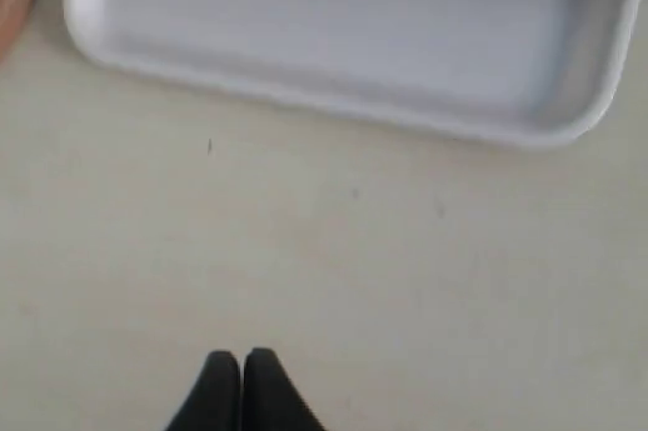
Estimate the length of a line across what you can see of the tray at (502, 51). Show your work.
Physical size: about 26.3 cm
Edge pixels: (83, 53), (626, 53)
Size in the image = 626 - 83 = 543 px
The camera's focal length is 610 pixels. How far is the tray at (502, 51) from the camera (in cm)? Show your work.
Distance = focal length * physical size / size in the image = 610 * 26.3 / 543 = 29.5 cm
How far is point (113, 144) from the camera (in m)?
0.340
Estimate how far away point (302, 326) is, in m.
0.310
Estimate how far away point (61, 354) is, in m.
0.337
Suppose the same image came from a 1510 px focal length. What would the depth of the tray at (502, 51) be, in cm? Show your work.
Distance = focal length * physical size / size in the image = 1510 * 26.3 / 543 = 73.1 cm
